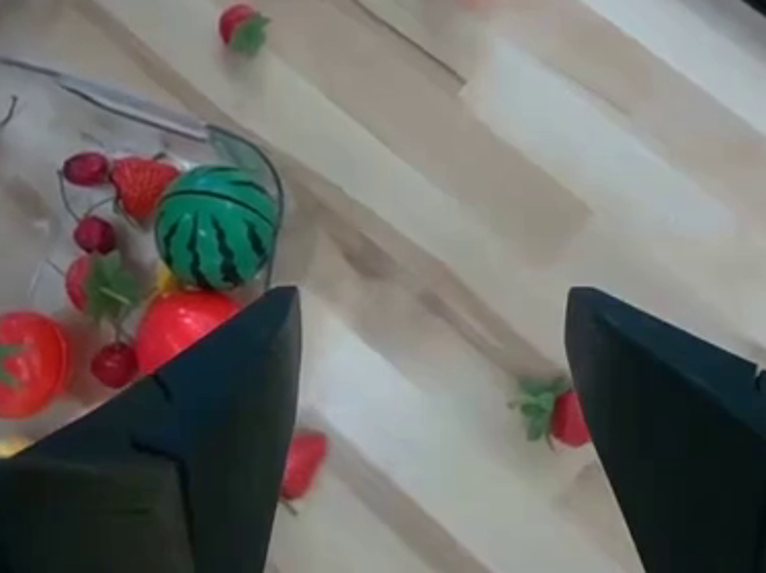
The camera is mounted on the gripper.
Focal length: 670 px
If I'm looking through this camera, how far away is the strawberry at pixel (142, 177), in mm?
The depth is 356 millimeters.
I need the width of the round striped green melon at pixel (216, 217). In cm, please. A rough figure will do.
Best guess: 6 centimeters.
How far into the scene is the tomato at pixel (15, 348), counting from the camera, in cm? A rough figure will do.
It's 33 centimeters away.
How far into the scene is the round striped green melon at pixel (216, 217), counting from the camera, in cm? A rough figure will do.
Roughly 31 centimeters from the viewpoint.
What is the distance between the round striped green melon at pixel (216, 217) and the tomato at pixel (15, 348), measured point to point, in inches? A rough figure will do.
5 inches or so.
